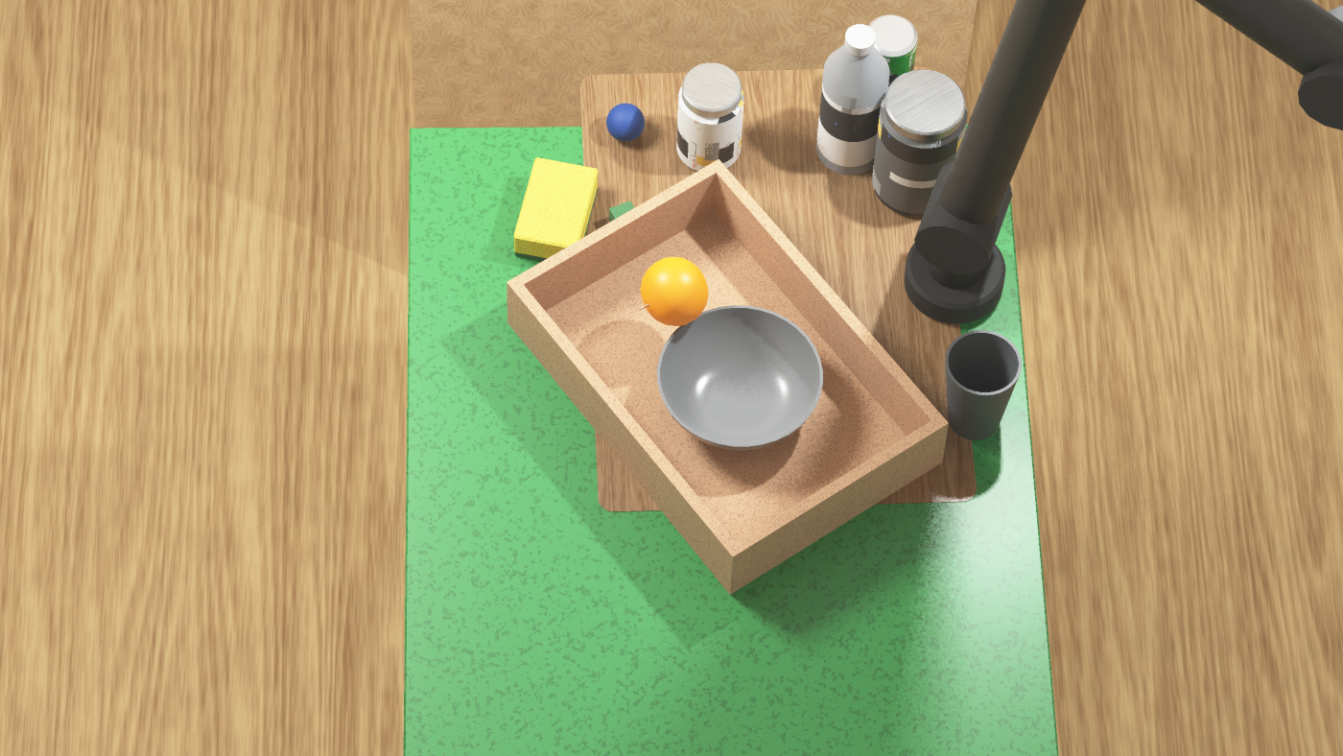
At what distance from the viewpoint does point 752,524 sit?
3902mm

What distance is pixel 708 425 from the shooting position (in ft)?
12.971

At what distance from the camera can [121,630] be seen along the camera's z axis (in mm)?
4714

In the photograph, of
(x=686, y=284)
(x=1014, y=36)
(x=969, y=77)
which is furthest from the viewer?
(x=969, y=77)

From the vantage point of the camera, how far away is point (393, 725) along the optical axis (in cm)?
465.6

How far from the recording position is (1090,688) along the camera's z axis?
15.430ft

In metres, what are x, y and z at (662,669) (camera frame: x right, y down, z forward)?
(-0.009, 0.278, 3.820)

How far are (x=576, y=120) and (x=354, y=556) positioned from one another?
1.927 ft

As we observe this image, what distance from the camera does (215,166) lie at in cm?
506.6

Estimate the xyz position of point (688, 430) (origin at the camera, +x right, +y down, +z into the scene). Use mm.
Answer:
(16, 51, 3898)

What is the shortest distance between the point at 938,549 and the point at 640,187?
0.514 meters

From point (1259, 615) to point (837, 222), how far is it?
3.145 feet

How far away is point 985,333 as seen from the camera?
3905 millimetres

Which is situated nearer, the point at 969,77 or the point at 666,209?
the point at 666,209

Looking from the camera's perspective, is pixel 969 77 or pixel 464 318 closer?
pixel 464 318

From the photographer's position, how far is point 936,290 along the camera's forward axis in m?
4.012

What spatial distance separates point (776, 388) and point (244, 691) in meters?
0.989
